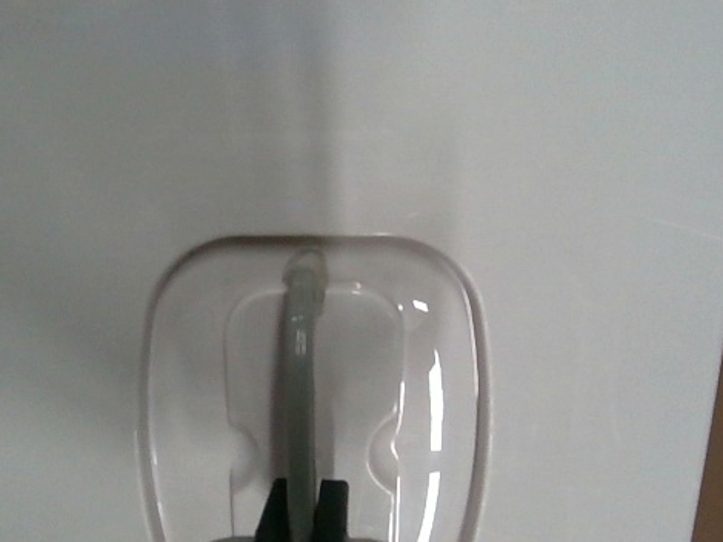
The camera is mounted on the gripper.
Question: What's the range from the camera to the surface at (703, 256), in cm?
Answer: Roughly 20.1cm.

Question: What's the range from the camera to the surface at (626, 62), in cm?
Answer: Roughly 18.9cm.

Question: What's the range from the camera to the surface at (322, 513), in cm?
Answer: Roughly 13.7cm.

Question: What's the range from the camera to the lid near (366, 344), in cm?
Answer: Roughly 19.9cm.

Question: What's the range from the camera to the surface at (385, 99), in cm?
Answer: Roughly 18.5cm.

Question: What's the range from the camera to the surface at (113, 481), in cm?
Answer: Roughly 20.3cm.

